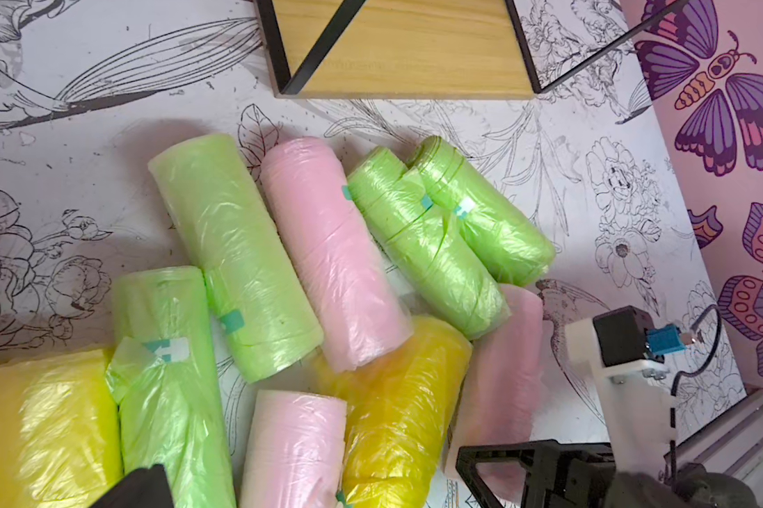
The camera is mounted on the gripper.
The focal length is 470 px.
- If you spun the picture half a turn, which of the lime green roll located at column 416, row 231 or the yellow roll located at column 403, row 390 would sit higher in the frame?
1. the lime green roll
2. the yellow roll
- 2
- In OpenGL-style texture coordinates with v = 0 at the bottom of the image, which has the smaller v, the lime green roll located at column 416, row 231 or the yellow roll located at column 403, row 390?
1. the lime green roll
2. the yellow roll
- 2
